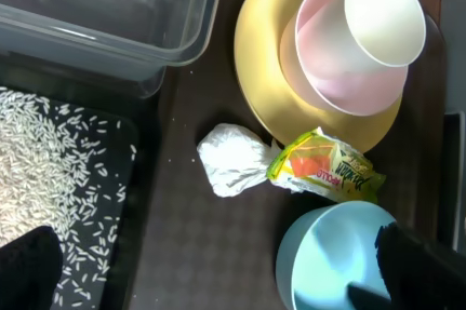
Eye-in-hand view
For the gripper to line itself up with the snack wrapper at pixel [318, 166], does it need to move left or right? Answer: Right.
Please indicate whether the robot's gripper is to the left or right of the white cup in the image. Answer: Left.
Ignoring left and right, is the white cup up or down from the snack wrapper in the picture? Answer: Up.
